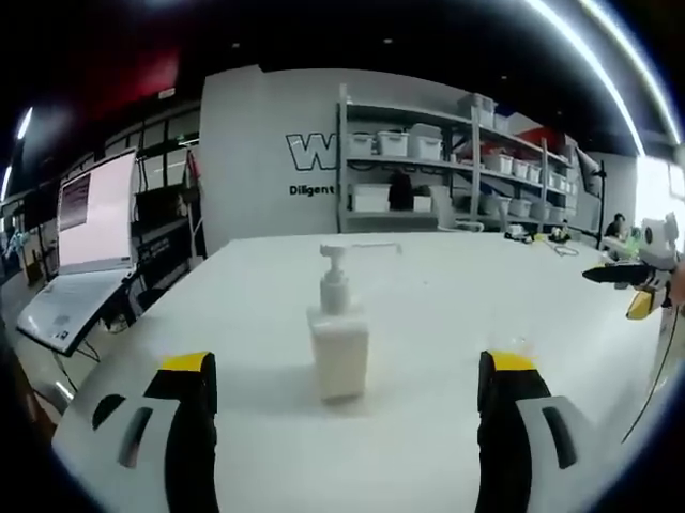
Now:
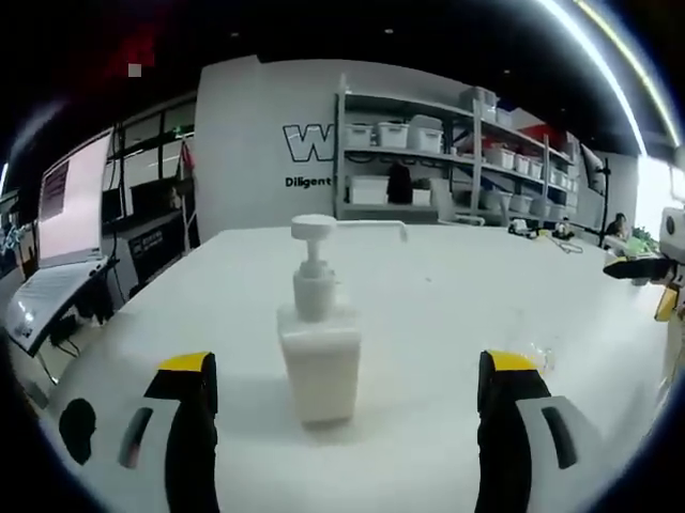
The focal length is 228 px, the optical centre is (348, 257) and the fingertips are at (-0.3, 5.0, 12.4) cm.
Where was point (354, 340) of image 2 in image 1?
[364, 328]
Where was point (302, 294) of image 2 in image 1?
[326, 295]
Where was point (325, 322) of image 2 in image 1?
[343, 315]
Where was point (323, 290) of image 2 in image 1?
[342, 292]
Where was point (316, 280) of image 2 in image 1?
[336, 285]
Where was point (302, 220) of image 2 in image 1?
[328, 243]
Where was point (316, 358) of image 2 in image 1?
[337, 342]
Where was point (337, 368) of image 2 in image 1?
[352, 350]
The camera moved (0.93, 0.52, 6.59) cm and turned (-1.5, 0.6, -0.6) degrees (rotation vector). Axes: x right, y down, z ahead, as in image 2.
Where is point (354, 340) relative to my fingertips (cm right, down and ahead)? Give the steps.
In image 1: (364, 328)
Lens distortion: small
Without the rotation = (364, 328) rotated by (1.5, -0.6, 0.6) degrees = (361, 322)
Disparity in y = 322 − 340 = -18 px
Pixels from centre = 322 − 257 = 65 px
Depth = (focal length × move down − pixels from centre × move ahead) ÷ disparity = (228 × 0.52 − 65 × 6.59) ÷ (-18) = (118.56 − 428.35) ÷ (-18) = -309.79 ÷ (-18) = 17.2 cm
Right of the camera ≈ 0.5 cm
Down from the camera ≈ 6.6 cm
From the fingertips = (right, down, depth) − fingertips = (0.5, 6.6, 17.2) − (-0.3, 5.0, 12.4) = (0.8, 1.6, 4.8) cm
Between the fingers? no
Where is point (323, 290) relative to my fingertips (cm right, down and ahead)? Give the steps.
In image 1: (342, 292)
Lens distortion: small
Without the rotation = (342, 292) rotated by (1.5, -0.6, 0.6) degrees = (339, 286)
Disparity in x = 339 − 323 = 16 px
Pixels from centre = 339 − 348 = -9 px
Depth = (focal length × move right − pixels from centre × move ahead) ÷ disparity = (228 × 0.93 − (-9) × 6.59) ÷ 16 = (212.04 − (-59.31)) ÷ 16 = 271.35 ÷ 16 = 17.0 cm
Right of the camera = (x − centre x) × depth ÷ focal length = (323 − 348) × 17.0 ÷ 228 = -1.9 cm
Down from the camera = (y − centre y) × depth ÷ focal length = (290 − 257) × 17.0 ÷ 228 = 2.5 cm
From the fingertips = (right, down, depth) − fingertips = (-1.9, 2.5, 17.0) − (-0.3, 5.0, 12.4) = (-1.6, -2.5, 4.6) cm
Between the fingers? no
